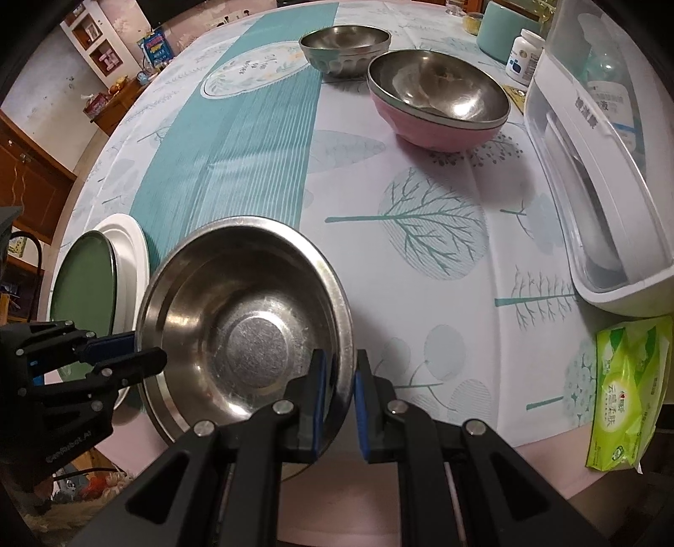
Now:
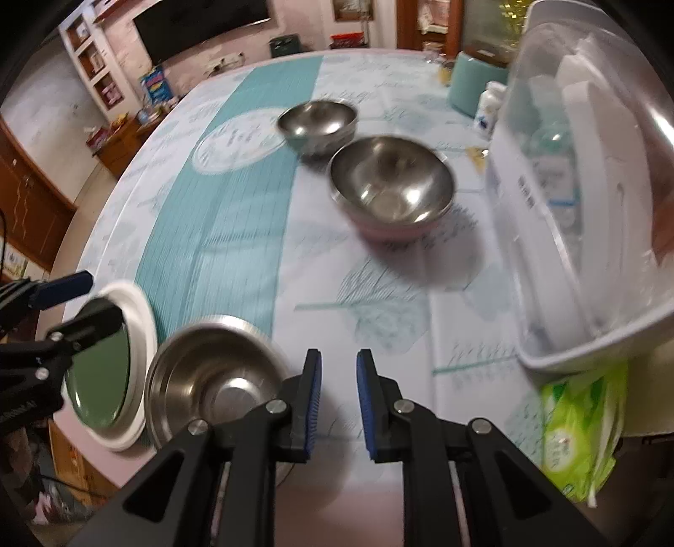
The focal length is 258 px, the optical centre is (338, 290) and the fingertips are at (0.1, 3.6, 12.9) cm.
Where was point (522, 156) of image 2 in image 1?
[576, 80]
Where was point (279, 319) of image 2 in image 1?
[306, 232]
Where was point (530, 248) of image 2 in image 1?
[595, 168]
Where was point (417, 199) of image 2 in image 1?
[466, 111]
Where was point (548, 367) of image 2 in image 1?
[614, 302]
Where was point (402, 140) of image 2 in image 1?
[446, 56]
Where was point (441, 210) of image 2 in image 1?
[495, 120]
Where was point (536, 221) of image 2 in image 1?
[600, 140]
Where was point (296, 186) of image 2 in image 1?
[321, 101]
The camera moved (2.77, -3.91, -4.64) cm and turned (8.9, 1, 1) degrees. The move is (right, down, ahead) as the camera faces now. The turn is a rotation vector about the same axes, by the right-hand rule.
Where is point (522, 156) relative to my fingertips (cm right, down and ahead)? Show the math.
In image 1: (576, 80)
Lens distortion: too large to triangulate
Depth ≈ 14.5 cm
Right of the camera ≈ 14.6 cm
Down from the camera ≈ -10.7 cm
From the fingertips = (right, down, depth) - fingertips = (14.6, -10.7, 14.5) - (0.1, 3.6, 12.9) = (14.5, -14.3, 1.6) cm
If I closed now, would that point be between the fingertips? no
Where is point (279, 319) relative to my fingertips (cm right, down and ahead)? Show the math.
In image 1: (306, 232)
Lens distortion: small
Corrected for the turn = (306, 232) rotated by (-8.9, -1, -1) degrees = (302, 274)
Shift in y = 274 - 319 = -45 px
Pixels from centre = 274 - 290 = -16 px
Depth = (focal length * move down - pixels from centre * move ahead) / shift = (258 * (-3.91) - (-16) * (-4.64)) / (-45) = (-1008.78 - 74.24) / (-45) = -1083.02 / (-45) = 24.1 cm
Right of the camera = (x - centre x) * depth / focal length = (279 - 338) * 24.1 / 258 = -5.5 cm
Down from the camera = (y - centre y) * depth / focal length = (319 - 290) * 24.1 / 258 = 2.7 cm
From the fingertips = (right, down, depth) - fingertips = (-5.5, 2.7, 24.1) - (0.1, 3.6, 12.9) = (-5.6, -0.9, 11.2) cm
If I closed now, would that point be between the fingertips? no
